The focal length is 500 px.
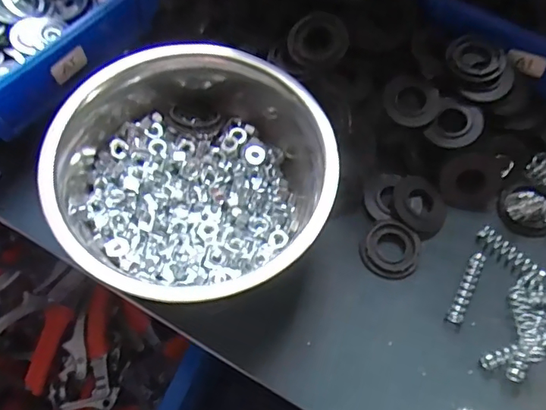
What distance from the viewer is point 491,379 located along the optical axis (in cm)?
33.3

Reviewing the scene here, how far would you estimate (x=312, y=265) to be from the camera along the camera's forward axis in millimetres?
356

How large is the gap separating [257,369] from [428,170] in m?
0.20

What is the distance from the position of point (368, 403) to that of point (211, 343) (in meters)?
0.11

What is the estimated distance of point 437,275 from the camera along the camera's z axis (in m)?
0.36

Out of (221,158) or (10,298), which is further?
(10,298)

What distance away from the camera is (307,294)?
350 mm

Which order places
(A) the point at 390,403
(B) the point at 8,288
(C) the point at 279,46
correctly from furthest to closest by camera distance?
1. (B) the point at 8,288
2. (C) the point at 279,46
3. (A) the point at 390,403

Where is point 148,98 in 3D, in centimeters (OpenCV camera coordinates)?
(-9.4, -8.0, 37.6)

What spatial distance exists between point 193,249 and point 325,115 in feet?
0.41

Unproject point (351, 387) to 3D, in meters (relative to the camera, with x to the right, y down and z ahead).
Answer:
(0.052, 0.120, 0.331)

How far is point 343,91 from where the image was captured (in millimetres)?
350

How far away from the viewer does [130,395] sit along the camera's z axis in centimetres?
70.6

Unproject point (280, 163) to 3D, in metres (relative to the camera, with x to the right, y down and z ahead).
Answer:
(0.006, -0.031, 0.377)

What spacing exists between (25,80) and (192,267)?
0.17m

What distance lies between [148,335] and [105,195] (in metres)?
0.45

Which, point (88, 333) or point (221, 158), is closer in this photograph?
point (221, 158)

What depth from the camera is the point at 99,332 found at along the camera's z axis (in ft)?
2.33

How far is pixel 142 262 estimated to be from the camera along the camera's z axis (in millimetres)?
317

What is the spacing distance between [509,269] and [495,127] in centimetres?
10.8

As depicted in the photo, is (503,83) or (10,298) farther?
(10,298)

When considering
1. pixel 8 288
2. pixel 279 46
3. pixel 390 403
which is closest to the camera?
pixel 390 403

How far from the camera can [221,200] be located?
1.158 feet
